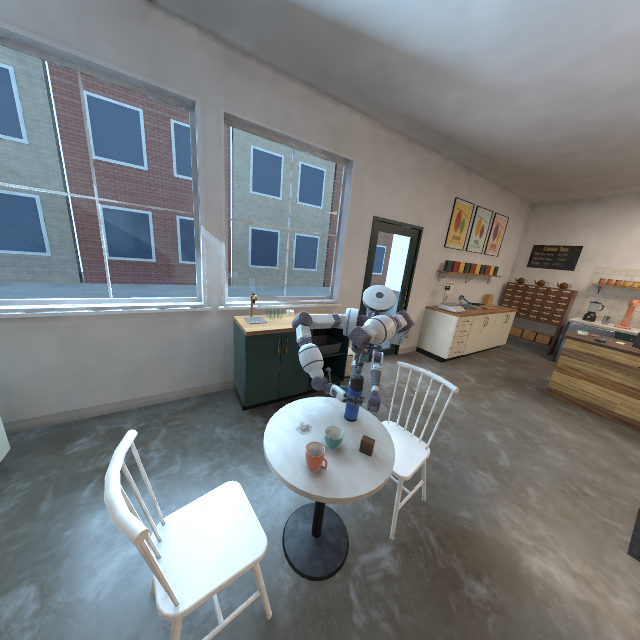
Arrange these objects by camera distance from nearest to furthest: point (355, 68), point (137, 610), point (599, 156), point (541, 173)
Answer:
point (137, 610)
point (355, 68)
point (599, 156)
point (541, 173)

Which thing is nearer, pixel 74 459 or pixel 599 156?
pixel 74 459

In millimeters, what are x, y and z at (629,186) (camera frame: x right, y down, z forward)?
(5128, -2212, 3910)

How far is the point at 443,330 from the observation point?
4.079m

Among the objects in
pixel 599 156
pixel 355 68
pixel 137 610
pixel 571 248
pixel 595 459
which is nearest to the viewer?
pixel 137 610

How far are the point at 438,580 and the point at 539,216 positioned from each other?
273.53 inches

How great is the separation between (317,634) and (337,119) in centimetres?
388.4

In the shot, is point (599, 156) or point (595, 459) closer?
point (595, 459)

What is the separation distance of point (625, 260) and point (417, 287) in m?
3.960

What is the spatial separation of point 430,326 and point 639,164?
132.57 inches

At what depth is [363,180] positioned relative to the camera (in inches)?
115.47

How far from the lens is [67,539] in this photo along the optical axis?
1.291 metres

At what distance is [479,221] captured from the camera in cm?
446.6

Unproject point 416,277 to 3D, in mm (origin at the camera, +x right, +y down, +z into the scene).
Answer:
(1631, -718, 3989)

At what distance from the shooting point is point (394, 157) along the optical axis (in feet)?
10.094

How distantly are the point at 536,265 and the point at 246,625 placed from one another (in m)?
7.277

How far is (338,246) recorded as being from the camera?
3.132m

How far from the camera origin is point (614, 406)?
2.893 m

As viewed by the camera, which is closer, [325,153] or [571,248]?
[325,153]

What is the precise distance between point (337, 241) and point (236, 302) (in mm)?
1510

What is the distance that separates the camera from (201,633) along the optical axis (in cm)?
102.7

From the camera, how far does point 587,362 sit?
3061 mm

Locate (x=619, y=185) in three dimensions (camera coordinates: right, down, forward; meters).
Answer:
(4.964, -2.229, 3.911)
